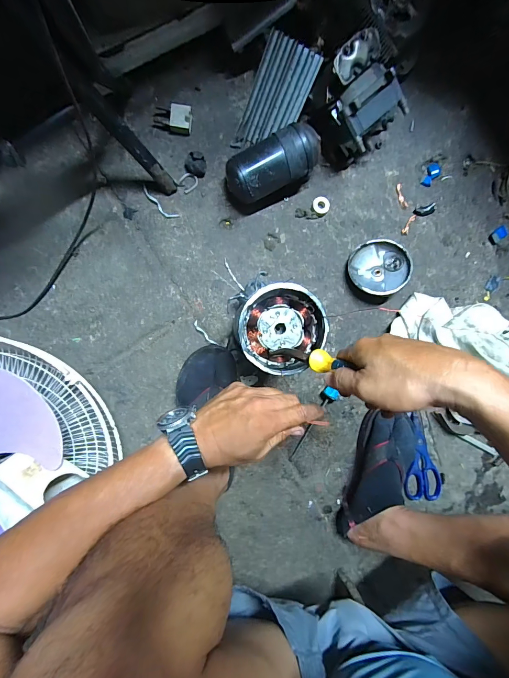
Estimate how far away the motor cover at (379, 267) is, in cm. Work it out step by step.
Edge pixels: (346, 267), (412, 267)
Actual span ≈ 12.2 cm
Span in pixels = 412 − 346 = 66 px
Focal length ≈ 330 px
Depth = focal length × actual span / span in pixels = 330 × 12.2 / 66 = 61.0 cm
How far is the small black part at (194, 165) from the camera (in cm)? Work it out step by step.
Edge pixels: (197, 151), (197, 178)
Actual span ≈ 4.8 cm
Span in pixels = 178 − 151 = 27 px
Depth = focal length × actual span / span in pixels = 330 × 4.8 / 27 = 58.7 cm
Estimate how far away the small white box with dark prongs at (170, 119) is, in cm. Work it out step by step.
Edge pixels: (153, 119), (192, 119)
Actual span ≈ 6.9 cm
Span in pixels = 192 − 153 = 39 px
Depth = focal length × actual span / span in pixels = 330 × 6.9 / 39 = 58.4 cm
